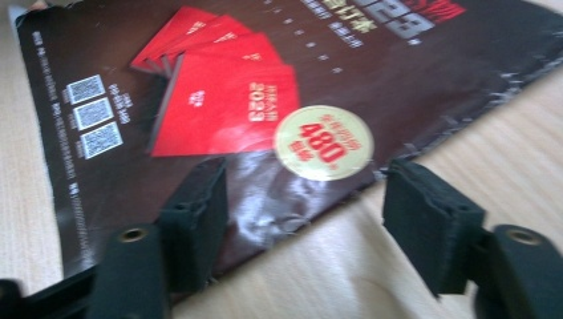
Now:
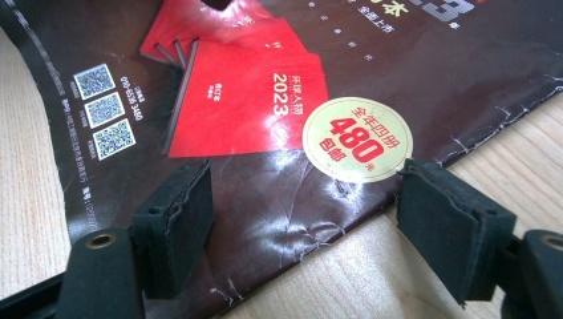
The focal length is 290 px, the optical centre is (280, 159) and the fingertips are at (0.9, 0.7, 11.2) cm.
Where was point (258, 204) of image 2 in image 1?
[232, 197]
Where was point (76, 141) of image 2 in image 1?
[65, 141]
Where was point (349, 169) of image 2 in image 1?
[315, 168]
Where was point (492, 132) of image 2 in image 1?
[441, 138]
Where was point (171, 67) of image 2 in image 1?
[158, 76]
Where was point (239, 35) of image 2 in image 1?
[221, 48]
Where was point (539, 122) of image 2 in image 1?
[481, 130]
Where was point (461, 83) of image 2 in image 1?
[417, 94]
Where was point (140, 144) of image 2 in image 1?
[126, 144]
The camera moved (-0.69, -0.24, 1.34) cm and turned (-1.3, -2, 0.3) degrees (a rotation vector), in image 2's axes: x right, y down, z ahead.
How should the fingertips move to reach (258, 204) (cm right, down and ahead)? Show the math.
Match in image 1: (232, 197)
Lens distortion: small
With the camera's turn undone = (232, 197) rotated by (1.3, 2, -0.3) degrees = (243, 190)
Disparity in x = 243 - 258 = -15 px
Pixels from centre = 243 - 280 = -37 px
Depth = (focal length × move right - pixels from centre × move ahead) / disparity = (290 × (-0.69) - (-37) × 1.34) / (-15) = (-200.1 - (-49.58)) / (-15) = -150.52 / (-15) = 10.0 cm
Right of the camera = (x - centre x) × depth / focal length = (258 - 280) × 10.0 / 290 = -0.8 cm
Down from the camera = (y - centre y) × depth / focal length = (204 - 159) × 10.0 / 290 = 1.6 cm
Offset = (right, down, depth) - fingertips = (-0.8, 1.6, 10.0) - (0.9, 0.7, 11.2) = (-1.7, 0.9, -1.2) cm
Between the fingers? yes
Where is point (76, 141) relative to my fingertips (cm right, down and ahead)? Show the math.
Match in image 1: (65, 141)
Lens distortion: small
With the camera's turn undone = (65, 141) rotated by (1.3, 2, -0.3) degrees = (80, 136)
Disparity in y = 136 - 141 = -5 px, too small to triangulate
Depth by eye ≈ 12.9 cm
Right of the camera = (x - centre x) × depth / focal length = (76 - 280) × 12.9 / 290 = -9.1 cm
Down from the camera = (y - centre y) × depth / focal length = (141 - 159) × 12.9 / 290 = -0.8 cm
Offset = (right, down, depth) - fingertips = (-9.1, -0.8, 12.9) - (0.9, 0.7, 11.2) = (-10.0, -1.5, 1.7) cm
Between the fingers? no
